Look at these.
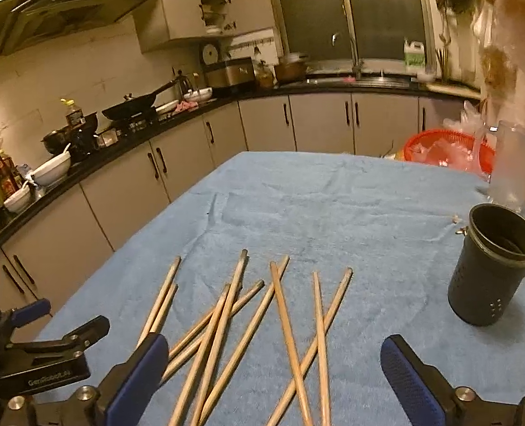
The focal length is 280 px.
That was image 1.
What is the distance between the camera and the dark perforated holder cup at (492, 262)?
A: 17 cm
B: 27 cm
A
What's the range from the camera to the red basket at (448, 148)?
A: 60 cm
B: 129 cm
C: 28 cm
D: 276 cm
A
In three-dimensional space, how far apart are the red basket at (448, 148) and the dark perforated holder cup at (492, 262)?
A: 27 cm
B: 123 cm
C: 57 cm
C
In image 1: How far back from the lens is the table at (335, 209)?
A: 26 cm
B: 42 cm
B
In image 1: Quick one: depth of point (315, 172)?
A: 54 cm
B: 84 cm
A
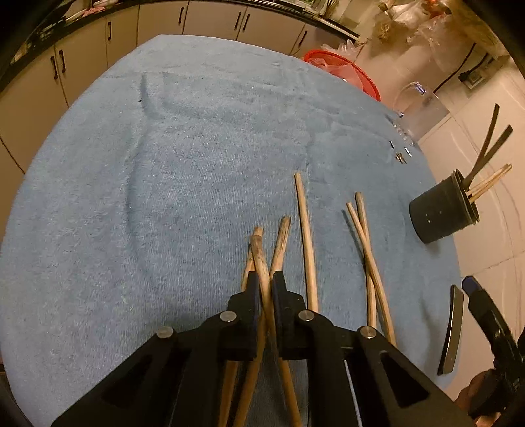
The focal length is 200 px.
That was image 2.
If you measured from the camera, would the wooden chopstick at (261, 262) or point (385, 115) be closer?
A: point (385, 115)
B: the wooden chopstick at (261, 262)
B
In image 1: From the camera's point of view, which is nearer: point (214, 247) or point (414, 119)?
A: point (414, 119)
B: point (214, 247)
B
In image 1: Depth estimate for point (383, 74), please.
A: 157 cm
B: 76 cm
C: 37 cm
A
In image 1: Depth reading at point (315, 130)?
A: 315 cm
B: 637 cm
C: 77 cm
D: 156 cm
D
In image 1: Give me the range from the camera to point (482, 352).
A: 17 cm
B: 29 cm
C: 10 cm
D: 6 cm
A
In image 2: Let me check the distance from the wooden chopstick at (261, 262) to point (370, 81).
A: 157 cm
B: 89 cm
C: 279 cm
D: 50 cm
B
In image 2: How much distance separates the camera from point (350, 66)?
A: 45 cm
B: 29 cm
A
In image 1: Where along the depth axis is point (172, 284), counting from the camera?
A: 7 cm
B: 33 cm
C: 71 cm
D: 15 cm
B
